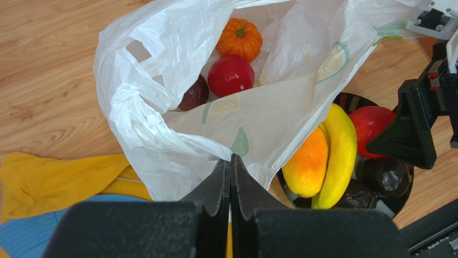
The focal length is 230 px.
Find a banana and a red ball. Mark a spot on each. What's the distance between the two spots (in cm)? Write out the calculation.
Banana: at (337, 124), depth ≈ 32.7 cm
Red ball: at (231, 72), depth ≈ 34.8 cm
Gap in the image plane ≈ 16.9 cm
Depth gap = 34.8 - 32.7 = 2.1 cm
Total distance = sqrt(gap in the image plane^2 + depth gap^2) = sqrt(16.9^2 + 2.1^2) = 17.0 cm
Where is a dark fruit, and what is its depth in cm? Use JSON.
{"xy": [196, 95], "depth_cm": 36.3}
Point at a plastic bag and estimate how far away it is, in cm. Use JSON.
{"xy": [304, 35], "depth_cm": 34.9}
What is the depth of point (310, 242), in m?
0.031
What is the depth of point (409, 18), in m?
0.231
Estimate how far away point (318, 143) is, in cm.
33.1
